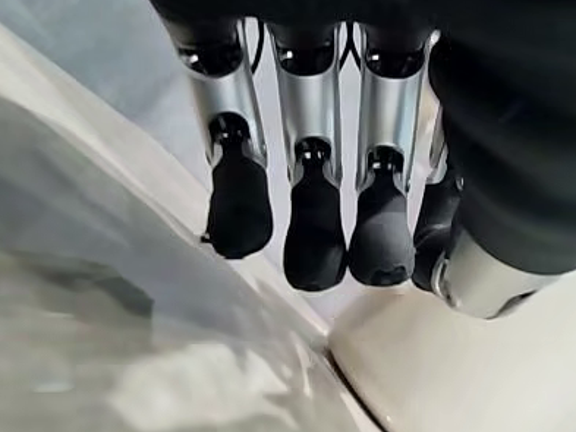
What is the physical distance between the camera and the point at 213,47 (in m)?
0.117

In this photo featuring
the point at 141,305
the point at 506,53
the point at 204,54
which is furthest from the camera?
the point at 204,54

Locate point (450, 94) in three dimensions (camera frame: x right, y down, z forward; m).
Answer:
(0.023, -0.018, 0.064)

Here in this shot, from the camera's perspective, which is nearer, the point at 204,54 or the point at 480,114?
the point at 480,114

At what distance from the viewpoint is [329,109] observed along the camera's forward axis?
13.5 centimetres

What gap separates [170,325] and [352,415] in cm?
7.7

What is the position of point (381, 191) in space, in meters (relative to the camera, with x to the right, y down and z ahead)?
(0.028, -0.007, 0.133)

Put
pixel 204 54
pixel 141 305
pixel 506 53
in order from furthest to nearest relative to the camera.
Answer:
pixel 204 54
pixel 141 305
pixel 506 53

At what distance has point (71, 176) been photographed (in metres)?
0.118

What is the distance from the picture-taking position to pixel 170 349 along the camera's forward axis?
0.076 meters

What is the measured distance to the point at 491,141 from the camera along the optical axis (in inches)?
2.43

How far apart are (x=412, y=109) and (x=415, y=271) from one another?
0.046 meters

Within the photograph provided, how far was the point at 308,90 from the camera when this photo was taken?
0.131m

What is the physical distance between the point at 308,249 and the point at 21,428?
92 millimetres

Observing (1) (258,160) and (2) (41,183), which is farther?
(1) (258,160)

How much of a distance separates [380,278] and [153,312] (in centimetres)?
6.2

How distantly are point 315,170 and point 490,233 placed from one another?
71 mm

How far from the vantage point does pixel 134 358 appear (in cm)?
6.7

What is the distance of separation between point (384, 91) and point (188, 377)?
0.087 metres

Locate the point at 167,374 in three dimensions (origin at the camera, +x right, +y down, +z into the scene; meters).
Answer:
(-0.018, 0.024, 0.070)

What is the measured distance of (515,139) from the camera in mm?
58

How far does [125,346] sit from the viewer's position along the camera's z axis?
0.221 ft

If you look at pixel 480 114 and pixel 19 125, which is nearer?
pixel 480 114
